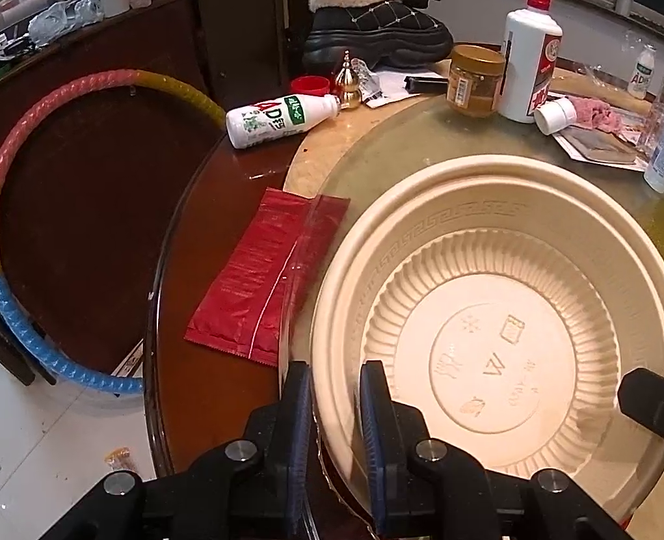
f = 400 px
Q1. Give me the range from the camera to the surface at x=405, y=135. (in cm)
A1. 47.8

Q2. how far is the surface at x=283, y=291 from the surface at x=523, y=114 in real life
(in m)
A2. 0.403

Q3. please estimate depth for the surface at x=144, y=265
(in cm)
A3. 113.5

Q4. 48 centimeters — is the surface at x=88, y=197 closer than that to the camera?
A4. no

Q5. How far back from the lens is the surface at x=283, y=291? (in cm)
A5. 30.9

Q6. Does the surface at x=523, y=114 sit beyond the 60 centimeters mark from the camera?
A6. no

